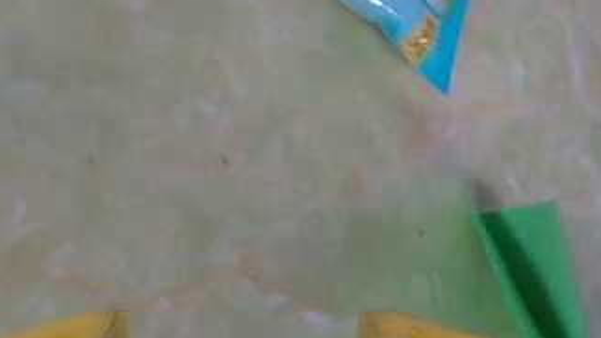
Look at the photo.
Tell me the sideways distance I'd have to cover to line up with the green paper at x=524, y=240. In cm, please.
12.8 centimetres to the right.
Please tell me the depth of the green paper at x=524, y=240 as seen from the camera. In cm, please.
33.2 centimetres.
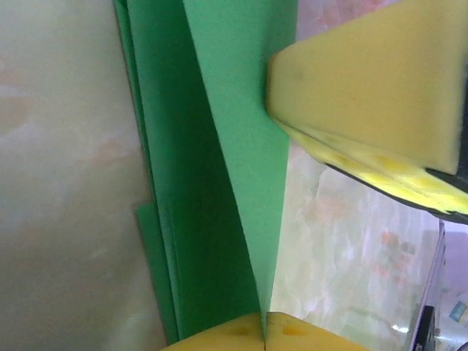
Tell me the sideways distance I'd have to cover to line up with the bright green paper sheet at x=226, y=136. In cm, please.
0.8 centimetres to the left.
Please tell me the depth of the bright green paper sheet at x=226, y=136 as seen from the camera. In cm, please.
7.1 centimetres.
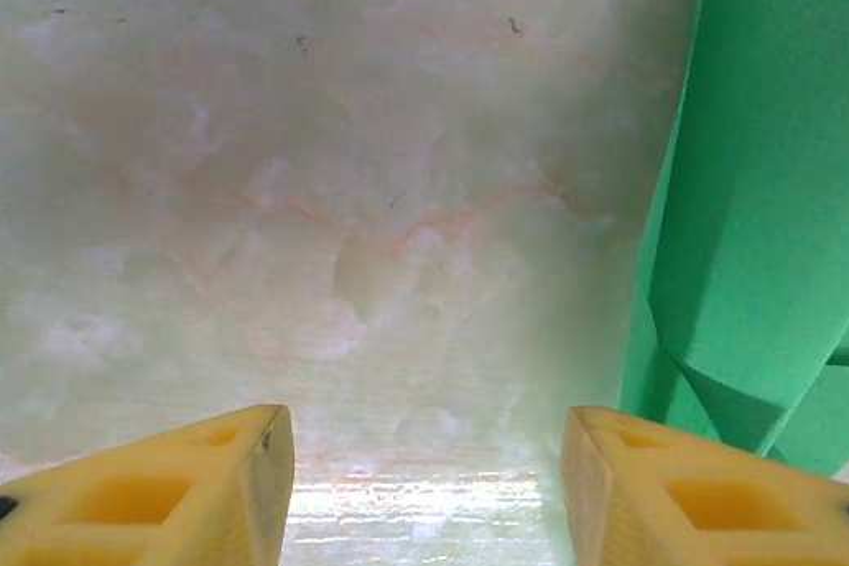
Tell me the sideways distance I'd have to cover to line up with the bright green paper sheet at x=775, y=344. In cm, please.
8.4 centimetres to the right.
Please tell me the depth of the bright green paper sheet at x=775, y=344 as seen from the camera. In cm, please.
15.4 centimetres.
